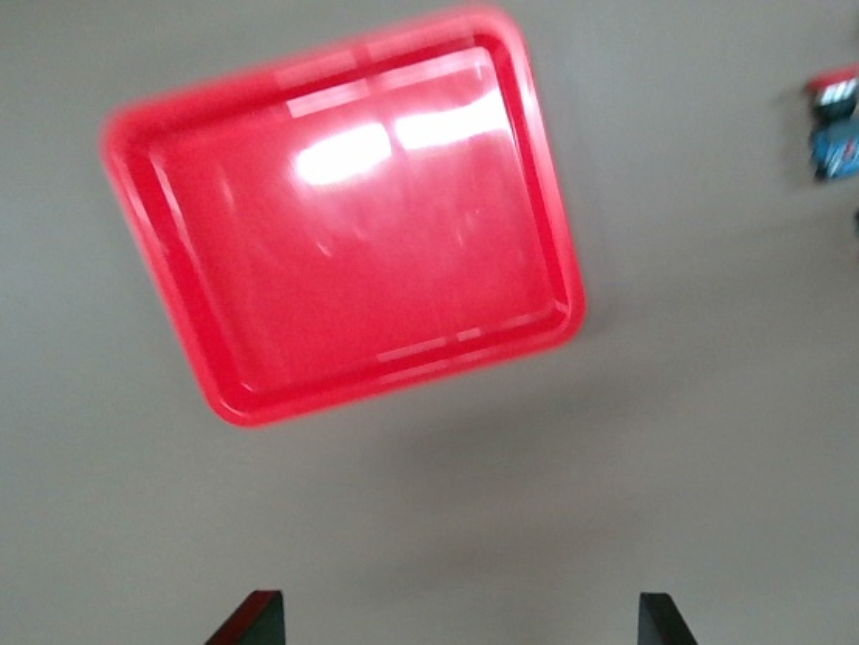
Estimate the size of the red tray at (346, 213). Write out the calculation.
Real span: about 33.0 cm
Opposite edges: (154, 276), (551, 165)
Span in pixels = sqrt((551 - 154)^2 + (276 - 165)^2) = 412 px
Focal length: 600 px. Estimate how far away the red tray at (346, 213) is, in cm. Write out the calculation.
Distance = focal length * real span / span in pixels = 600 * 33.0 / 412 = 48.1 cm
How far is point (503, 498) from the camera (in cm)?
57.1
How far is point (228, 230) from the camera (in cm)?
49.8
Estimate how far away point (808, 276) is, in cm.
52.1
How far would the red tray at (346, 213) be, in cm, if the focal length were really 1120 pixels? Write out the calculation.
Distance = focal length * real span / span in pixels = 1120 * 33.0 / 412 = 89.7 cm
